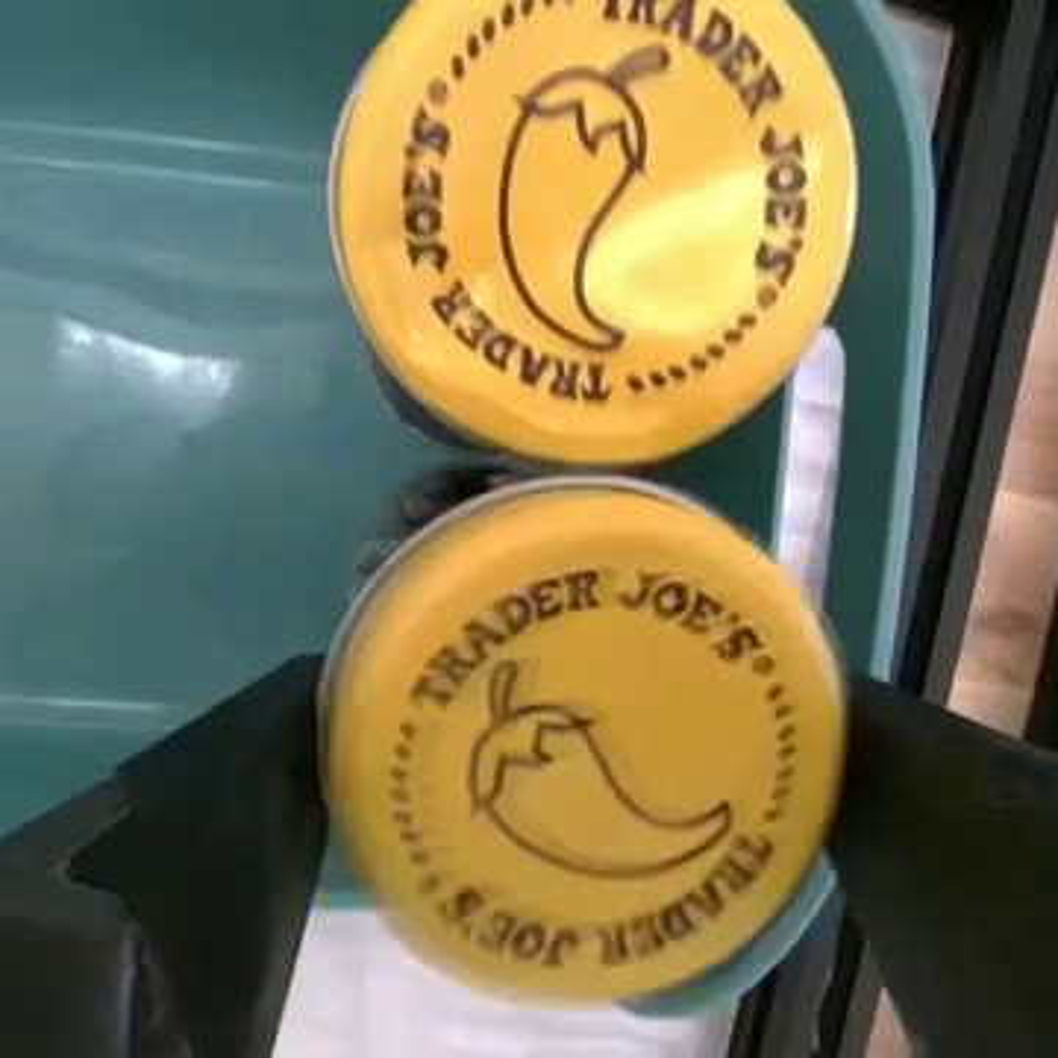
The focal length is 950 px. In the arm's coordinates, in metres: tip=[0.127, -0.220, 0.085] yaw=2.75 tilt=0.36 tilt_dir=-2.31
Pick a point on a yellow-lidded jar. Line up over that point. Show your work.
Yellow-lidded jar: at (583, 736)
Spot straight below the gripper: (576, 693)
Offset right in the picture ≈ -0.004 m
Offset up in the picture ≈ 0.000 m
Picture right, in the arm's axes = (cos(yaw), sin(yaw)) = (cos(2.75), sin(2.75)) = (-0.924, 0.382)
Picture up, in the arm's axes = (-sin(yaw), cos(yaw)) = (-0.382, -0.924)
Move = offset right · picture right + offset up · picture up = -0.004 · (-0.924, 0.382) + 0.000 · (-0.382, -0.924) = (0.004, -0.002) m
New position = tip + move = (0.127, -0.220) + (0.004, -0.002) = (0.131, -0.222) m
Distance to move = √(0.004² + (-0.002)²) = 0.004 m
Lined up before the move (within 0.02 m)? 0.004 < 0.02, so yes
